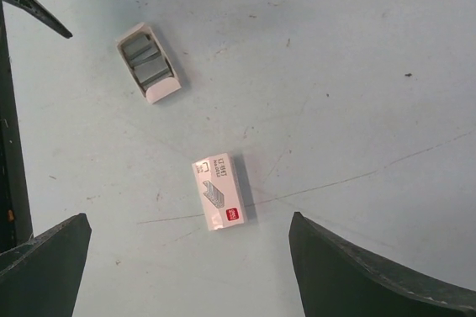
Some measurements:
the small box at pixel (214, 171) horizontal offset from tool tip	right 1.9cm
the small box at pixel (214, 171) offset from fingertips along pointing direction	9.7cm
